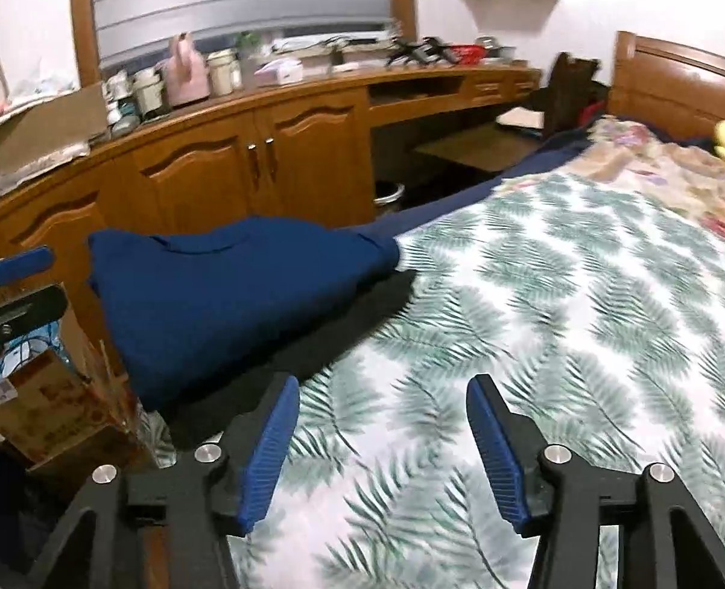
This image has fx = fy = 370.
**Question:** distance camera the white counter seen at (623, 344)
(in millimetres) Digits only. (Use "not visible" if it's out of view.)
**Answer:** not visible

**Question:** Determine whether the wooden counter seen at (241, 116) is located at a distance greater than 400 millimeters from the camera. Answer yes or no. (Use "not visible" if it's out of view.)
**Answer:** yes

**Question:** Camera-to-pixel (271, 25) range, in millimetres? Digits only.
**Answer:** 1190

